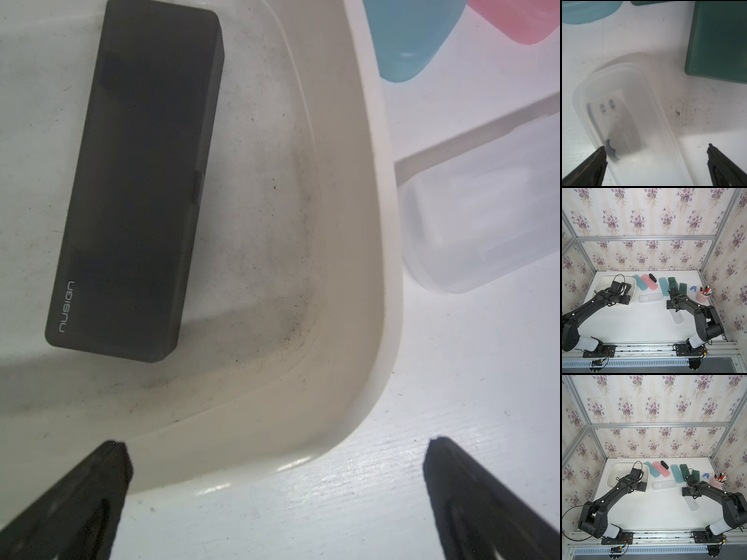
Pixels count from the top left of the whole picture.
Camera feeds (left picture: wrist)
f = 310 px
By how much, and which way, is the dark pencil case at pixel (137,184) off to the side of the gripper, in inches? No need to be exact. 3 inches left, approximately.
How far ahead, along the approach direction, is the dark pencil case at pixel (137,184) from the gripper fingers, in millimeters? The dark pencil case at pixel (137,184): 117 millimeters.
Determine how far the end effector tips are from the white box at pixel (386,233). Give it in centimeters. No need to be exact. Around 9 centimeters, I'd say.
